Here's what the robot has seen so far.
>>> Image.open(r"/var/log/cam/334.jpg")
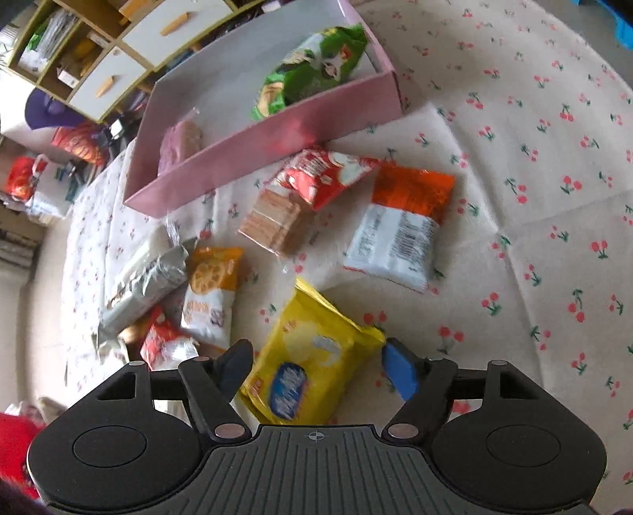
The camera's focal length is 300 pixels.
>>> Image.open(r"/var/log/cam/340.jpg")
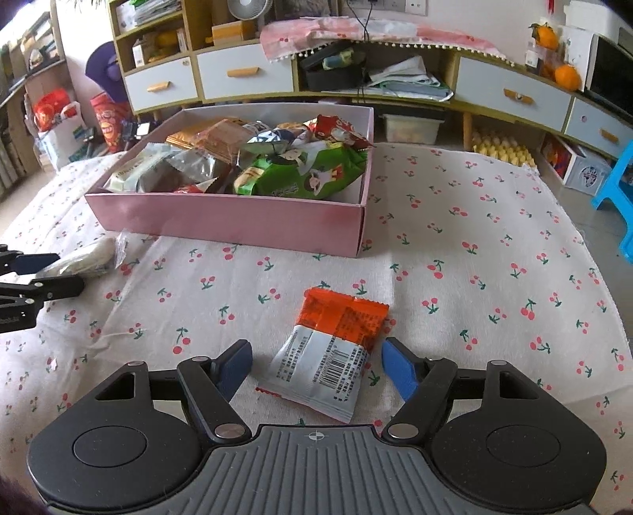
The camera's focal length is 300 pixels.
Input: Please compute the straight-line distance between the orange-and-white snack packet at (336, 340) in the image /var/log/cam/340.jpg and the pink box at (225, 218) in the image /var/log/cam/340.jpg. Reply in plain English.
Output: Just about 11.6 cm.
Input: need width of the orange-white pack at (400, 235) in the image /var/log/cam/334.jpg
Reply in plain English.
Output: Looks like 4.3 cm.
